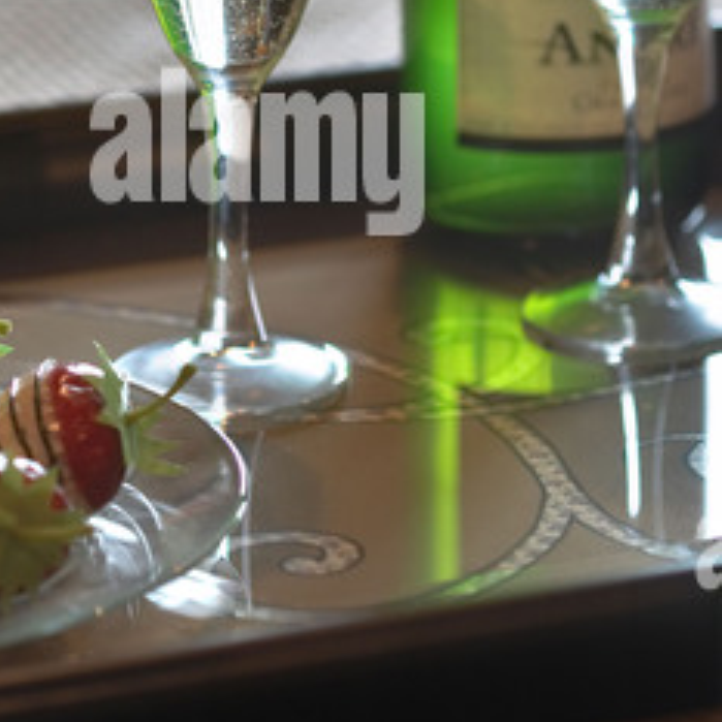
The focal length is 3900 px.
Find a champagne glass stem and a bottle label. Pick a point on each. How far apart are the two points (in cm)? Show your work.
Champagne glass stem: at (230, 227), depth ≈ 108.3 cm
Bottle label: at (550, 48), depth ≈ 114.3 cm
Difference across the image ≈ 10.7 cm
Depth difference = 114.3 - 108.3 = 6.0 cm
Distance = √(difference across the image² + depth difference²) = √(10.7² + 6.0²) = 12.3 cm
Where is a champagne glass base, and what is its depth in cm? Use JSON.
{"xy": [243, 379], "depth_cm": 106.3}
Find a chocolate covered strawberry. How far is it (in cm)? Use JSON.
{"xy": [72, 429], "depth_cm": 90.8}
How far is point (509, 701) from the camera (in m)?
0.90
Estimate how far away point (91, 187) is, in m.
1.17
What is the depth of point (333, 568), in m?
0.94
